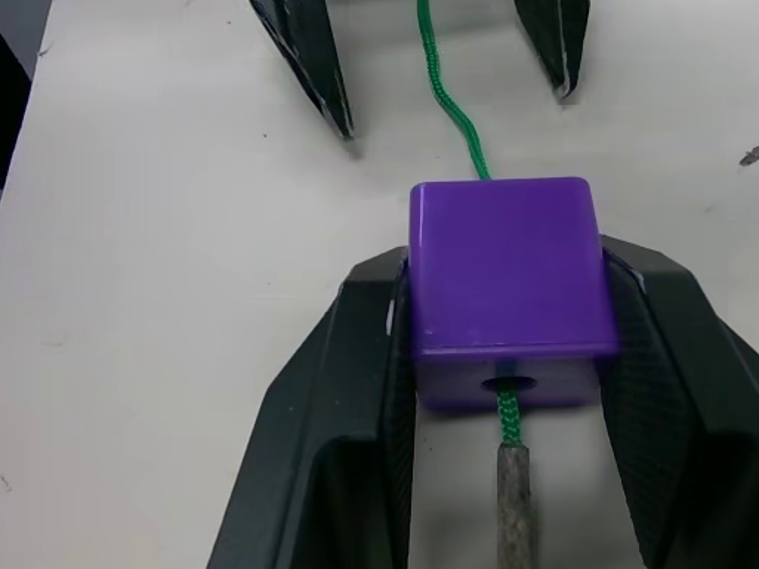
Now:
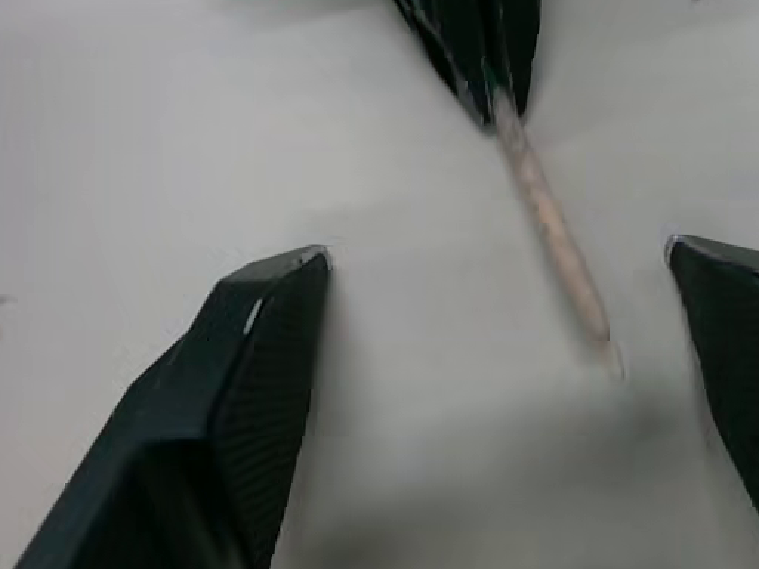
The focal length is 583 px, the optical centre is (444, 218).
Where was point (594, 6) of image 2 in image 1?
[634, 167]
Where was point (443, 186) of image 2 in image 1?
hidden
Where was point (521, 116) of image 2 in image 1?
moved
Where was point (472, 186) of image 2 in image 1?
hidden
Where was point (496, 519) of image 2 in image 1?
out of view
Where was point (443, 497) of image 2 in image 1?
out of view
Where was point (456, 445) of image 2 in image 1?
out of view
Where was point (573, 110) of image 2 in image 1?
hidden
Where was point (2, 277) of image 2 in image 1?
out of view
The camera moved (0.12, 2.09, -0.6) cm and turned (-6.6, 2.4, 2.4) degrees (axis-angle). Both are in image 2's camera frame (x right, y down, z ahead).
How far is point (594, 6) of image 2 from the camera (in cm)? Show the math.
Match in image 1: (634, 167)
Lens distortion: small
With the camera's turn undone = (634, 167) rotated by (6.6, -2.4, -2.4) degrees = (607, 92)
Parallax in y = 92 − 6 = 86 px
Pixels from centre = 92 − 218 = -126 px
Depth = (focal length × move down − pixels from centre × move ahead) ÷ parallax = (583 × 2.09 − (-126) × (-0.6)) ÷ 86 = (1218.47 − 75.6) ÷ 86 = 1142.87 ÷ 86 = 13.3 cm
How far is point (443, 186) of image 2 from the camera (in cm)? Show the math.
Match in image 1: hidden, so can't triangulate
Depth ≈ 11.1 cm
